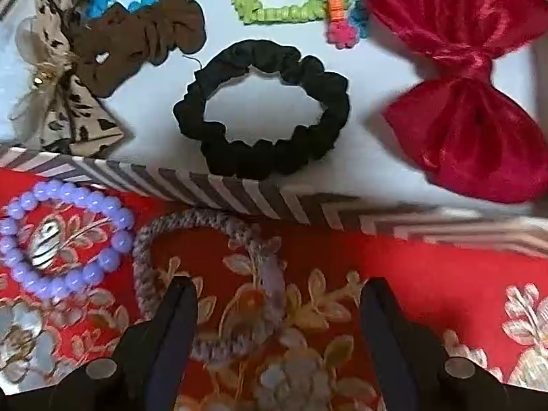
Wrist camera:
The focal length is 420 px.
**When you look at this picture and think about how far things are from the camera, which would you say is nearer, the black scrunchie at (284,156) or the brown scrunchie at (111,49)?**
black scrunchie

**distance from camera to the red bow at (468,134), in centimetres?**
13

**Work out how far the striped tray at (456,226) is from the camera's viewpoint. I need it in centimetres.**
12

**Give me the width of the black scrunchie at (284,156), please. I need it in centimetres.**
6

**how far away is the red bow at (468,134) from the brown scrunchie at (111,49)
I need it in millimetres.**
168

